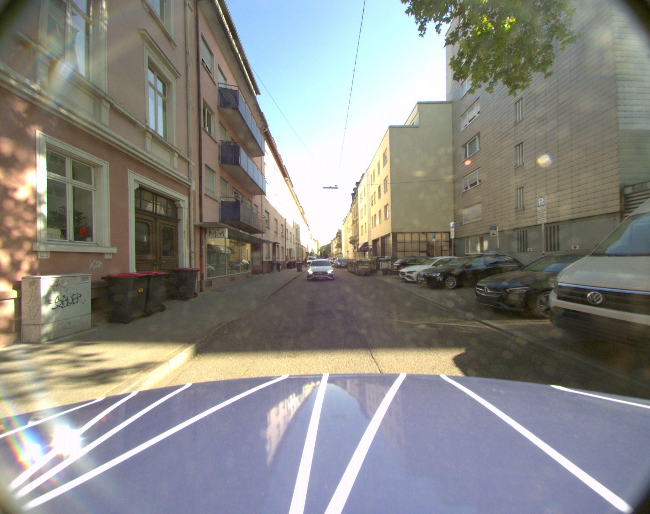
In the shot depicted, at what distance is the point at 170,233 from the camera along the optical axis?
785cm

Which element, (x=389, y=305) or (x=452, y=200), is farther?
(x=452, y=200)

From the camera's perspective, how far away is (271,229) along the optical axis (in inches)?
875

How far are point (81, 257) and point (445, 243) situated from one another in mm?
23926

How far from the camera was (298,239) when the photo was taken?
45.4 m

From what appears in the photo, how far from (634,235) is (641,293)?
6.50ft

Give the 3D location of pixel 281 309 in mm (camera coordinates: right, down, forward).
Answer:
(-1509, 1658, 7652)

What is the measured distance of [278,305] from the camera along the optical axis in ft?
26.7

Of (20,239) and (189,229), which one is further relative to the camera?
(189,229)

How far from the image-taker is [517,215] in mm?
14493

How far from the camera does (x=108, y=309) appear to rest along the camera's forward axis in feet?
15.8

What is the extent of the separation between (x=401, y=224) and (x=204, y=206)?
17130 mm

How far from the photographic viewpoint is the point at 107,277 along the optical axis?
5.30m

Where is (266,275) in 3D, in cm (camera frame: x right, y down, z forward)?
(-506, 134, 1941)

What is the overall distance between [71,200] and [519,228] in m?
20.2

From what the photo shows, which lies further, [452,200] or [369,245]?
[369,245]

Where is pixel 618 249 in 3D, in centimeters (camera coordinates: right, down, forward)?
(496, -18, 388)

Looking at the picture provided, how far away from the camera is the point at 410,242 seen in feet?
72.0

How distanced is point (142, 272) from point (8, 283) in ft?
9.78

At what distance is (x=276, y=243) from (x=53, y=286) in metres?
18.6

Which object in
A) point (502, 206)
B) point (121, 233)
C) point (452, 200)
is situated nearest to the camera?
point (121, 233)

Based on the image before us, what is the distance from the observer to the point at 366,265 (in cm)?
1876

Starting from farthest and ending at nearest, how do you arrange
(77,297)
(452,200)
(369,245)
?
(369,245), (452,200), (77,297)
